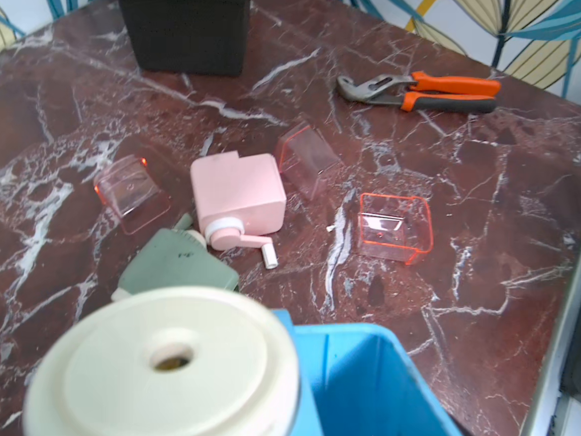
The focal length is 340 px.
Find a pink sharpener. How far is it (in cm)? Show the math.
Location: (238, 187)
Edge pixels: (198, 218), (285, 204)
Size in the image = √((285 - 198)² + (218 - 204)²) = 88 px
Physical size ≈ 7.5 cm
Depth = focal length · physical size / size in the image = 340 · 7.5 / 88 = 29.0 cm
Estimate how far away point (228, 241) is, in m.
0.296
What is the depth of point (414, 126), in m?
0.412
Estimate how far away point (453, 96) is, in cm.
40.9
